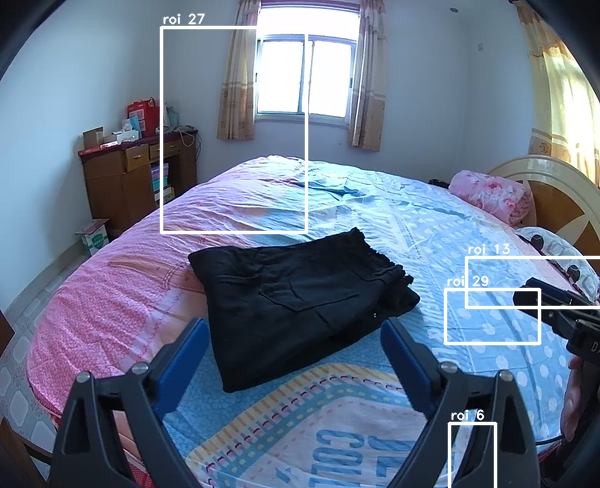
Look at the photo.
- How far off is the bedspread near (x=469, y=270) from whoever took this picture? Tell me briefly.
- 42.7cm.
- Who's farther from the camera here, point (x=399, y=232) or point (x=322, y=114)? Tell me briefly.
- Point (x=322, y=114) is further away.
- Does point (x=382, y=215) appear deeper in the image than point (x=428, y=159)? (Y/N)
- N
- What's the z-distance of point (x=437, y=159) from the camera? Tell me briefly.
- 193.3cm from the camera.
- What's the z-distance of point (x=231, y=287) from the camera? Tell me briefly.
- It's about 26.3cm away.
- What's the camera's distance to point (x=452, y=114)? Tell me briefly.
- It's 164.6cm away.
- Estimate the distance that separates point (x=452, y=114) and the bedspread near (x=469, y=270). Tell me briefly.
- Best guess: 235.3cm.
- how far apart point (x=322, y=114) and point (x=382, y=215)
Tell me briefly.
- Roughly 189.0cm in a straight line.
